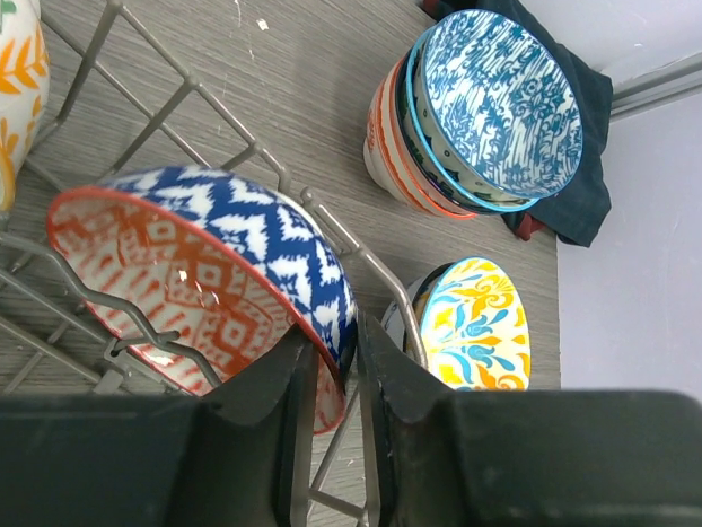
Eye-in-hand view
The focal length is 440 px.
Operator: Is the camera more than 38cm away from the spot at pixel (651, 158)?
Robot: Yep
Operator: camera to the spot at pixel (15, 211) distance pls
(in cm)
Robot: Roughly 17.9cm from the viewpoint.
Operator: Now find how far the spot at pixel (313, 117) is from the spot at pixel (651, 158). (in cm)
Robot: Best guess: 42.1cm.
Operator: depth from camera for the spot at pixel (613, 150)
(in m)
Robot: I'd say 0.535m.
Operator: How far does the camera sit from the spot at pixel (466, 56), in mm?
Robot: Depth: 287mm.
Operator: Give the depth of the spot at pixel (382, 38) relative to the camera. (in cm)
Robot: It's 35.3cm away.
